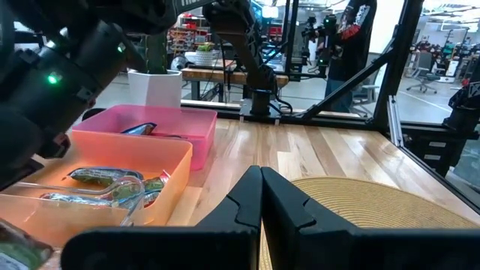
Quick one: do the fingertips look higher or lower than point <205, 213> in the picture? higher
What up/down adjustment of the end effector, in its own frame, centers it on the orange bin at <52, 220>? down 13.0 centimetres
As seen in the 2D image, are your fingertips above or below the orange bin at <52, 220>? above
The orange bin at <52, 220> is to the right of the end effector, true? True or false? false
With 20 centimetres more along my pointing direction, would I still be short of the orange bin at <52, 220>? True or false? false
